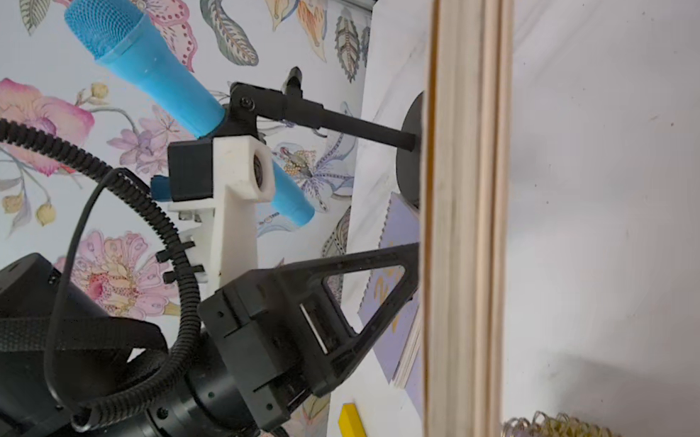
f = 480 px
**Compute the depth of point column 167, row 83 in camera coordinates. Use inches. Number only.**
16.2

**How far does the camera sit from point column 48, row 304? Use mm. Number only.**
251

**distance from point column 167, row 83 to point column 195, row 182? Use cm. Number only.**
17.2

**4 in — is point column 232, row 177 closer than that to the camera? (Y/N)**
N

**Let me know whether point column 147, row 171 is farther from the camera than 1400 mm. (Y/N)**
N

